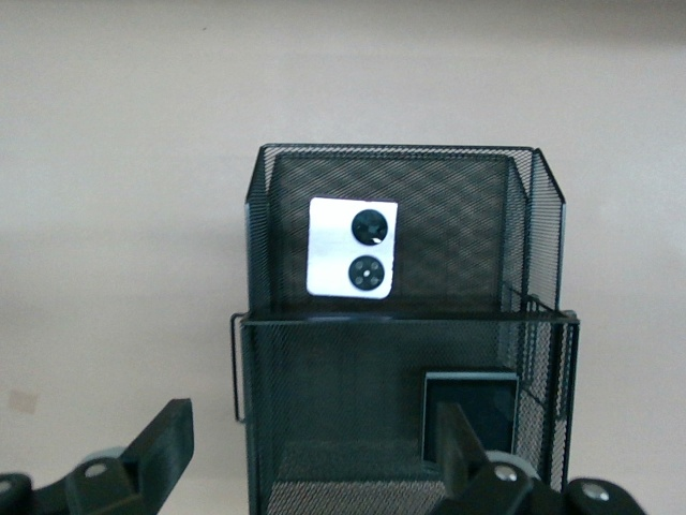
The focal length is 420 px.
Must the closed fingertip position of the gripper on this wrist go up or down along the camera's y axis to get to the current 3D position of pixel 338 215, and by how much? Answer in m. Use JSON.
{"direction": "up", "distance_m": 0.097}

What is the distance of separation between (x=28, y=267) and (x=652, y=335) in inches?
27.25

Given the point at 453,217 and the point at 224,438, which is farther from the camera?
the point at 224,438

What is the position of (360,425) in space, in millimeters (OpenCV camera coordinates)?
(17, 189, 471)

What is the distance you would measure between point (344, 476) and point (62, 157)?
0.45 m

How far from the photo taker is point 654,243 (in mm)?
449

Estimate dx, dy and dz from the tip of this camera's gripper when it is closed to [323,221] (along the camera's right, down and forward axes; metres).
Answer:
(-0.009, -0.092, 0.193)

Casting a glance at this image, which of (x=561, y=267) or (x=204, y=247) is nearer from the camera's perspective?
(x=561, y=267)

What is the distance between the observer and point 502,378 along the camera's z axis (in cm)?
31.9

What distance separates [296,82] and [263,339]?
260mm

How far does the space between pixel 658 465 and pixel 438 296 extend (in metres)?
0.34

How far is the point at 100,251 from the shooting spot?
0.44 m

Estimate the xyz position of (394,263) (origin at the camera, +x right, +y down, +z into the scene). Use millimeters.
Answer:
(53, 4, 446)

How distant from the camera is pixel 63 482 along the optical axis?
4.04 inches

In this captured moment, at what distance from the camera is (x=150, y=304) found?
1.474 ft

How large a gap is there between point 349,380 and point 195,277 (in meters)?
0.20

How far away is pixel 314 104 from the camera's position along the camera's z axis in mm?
423

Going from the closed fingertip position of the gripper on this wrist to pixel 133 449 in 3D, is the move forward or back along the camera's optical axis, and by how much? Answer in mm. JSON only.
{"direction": "back", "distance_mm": 48}

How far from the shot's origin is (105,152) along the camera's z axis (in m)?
0.43

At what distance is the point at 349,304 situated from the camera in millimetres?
440

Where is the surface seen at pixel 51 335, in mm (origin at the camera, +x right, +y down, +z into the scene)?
(-323, 84, 452)

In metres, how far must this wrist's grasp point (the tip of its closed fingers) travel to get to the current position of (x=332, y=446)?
0.35

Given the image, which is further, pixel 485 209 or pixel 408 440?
pixel 408 440

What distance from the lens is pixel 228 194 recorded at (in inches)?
17.11

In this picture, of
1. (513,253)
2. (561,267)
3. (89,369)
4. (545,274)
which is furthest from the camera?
(89,369)

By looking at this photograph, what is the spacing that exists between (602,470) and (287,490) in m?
0.37

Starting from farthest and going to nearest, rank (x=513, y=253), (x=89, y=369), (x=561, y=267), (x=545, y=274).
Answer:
1. (x=89, y=369)
2. (x=513, y=253)
3. (x=545, y=274)
4. (x=561, y=267)
